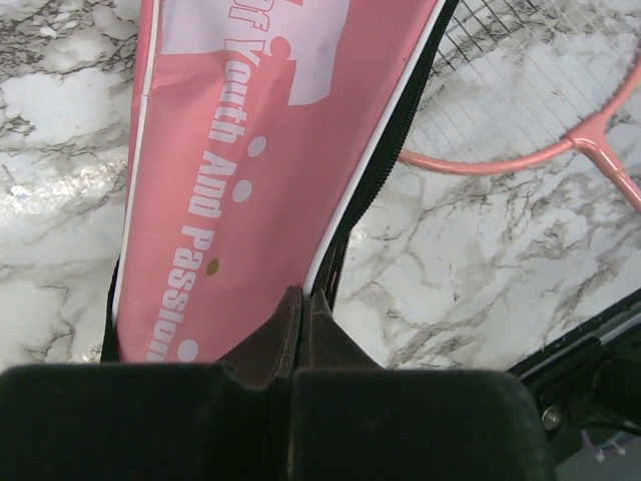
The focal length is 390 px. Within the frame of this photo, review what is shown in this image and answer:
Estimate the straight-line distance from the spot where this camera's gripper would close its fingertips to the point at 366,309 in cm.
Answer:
20.0

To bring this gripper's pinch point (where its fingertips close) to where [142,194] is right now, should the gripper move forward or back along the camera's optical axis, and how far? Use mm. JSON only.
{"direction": "forward", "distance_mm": 23}

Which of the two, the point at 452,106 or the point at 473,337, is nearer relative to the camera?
the point at 452,106

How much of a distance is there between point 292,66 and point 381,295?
0.22 metres

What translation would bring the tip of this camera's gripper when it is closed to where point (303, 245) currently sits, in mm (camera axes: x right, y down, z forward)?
(-1, -19, 5)

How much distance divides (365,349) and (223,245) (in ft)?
0.69

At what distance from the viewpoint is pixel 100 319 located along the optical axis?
0.27m

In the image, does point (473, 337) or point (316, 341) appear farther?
point (473, 337)

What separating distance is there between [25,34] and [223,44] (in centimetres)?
15.1

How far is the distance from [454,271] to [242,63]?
275mm

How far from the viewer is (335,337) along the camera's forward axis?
0.314ft

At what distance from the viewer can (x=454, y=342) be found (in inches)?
15.05

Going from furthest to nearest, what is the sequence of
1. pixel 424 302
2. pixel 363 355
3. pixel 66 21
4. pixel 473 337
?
pixel 473 337
pixel 424 302
pixel 66 21
pixel 363 355

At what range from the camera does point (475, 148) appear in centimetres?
35.3

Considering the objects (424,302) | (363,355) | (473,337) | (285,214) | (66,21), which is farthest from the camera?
(473,337)

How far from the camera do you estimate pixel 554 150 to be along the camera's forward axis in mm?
386

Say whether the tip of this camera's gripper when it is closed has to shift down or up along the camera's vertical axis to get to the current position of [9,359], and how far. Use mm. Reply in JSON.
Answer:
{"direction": "down", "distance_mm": 56}

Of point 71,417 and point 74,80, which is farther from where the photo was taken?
point 74,80

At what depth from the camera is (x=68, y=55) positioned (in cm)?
23.8

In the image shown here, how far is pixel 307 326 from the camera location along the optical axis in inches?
4.08

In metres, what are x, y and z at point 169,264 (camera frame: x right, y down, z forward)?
(-0.070, 0.009, 0.178)

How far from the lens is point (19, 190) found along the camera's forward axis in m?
0.24

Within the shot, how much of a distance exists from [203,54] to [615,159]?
1.458ft

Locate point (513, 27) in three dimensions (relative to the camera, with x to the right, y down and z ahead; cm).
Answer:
(17.0, -19.4, 34.6)

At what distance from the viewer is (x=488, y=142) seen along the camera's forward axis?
14.05 inches

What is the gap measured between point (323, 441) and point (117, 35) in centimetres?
29.1

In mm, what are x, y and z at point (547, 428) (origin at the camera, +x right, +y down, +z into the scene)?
(258, 210, 446)
